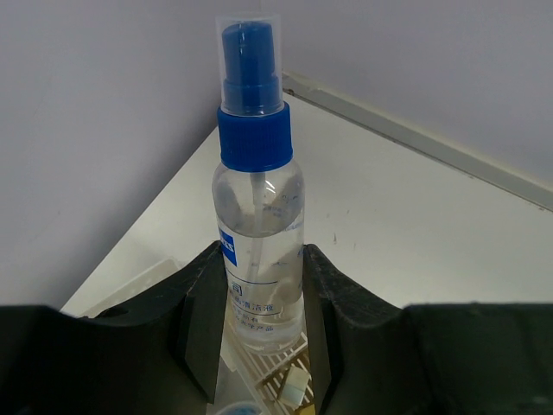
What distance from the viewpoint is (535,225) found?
1.089 ft

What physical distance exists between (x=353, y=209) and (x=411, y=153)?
3.85 inches

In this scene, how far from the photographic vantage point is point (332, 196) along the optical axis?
0.351 m

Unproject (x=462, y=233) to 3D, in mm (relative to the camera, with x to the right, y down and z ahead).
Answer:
(180, 20, 330)

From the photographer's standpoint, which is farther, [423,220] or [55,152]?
[423,220]

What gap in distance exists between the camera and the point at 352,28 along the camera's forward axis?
0.349m

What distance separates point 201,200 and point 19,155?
15.9 cm

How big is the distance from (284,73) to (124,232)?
0.935 ft

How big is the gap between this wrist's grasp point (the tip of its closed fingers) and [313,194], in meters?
0.210

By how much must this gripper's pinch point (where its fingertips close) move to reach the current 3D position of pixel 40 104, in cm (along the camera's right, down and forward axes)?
(-15.6, -8.9, 7.6)

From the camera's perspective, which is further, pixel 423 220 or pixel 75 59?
pixel 423 220

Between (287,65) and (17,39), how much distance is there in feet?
1.013

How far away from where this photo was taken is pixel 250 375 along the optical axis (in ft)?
0.548

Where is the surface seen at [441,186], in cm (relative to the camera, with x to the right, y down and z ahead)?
(17.0, -2.7, 35.3)

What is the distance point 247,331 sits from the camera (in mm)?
152

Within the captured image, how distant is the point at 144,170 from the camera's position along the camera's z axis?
349mm

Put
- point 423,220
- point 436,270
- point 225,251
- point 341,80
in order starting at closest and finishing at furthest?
point 225,251, point 436,270, point 423,220, point 341,80

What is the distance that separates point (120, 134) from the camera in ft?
0.980

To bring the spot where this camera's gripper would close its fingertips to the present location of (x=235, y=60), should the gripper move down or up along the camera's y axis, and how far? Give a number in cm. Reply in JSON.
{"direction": "up", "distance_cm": 5.7}

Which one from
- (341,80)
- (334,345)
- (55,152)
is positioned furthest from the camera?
(341,80)

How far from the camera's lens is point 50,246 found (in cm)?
28.9

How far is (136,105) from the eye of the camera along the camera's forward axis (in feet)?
0.979

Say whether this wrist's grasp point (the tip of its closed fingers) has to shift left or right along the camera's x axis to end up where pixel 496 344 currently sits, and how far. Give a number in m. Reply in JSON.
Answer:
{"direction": "right", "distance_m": 0.027}

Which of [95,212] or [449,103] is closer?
[95,212]

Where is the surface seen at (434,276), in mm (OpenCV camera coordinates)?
(144, 59, 312)

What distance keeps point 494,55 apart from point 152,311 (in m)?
0.349

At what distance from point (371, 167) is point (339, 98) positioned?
118mm
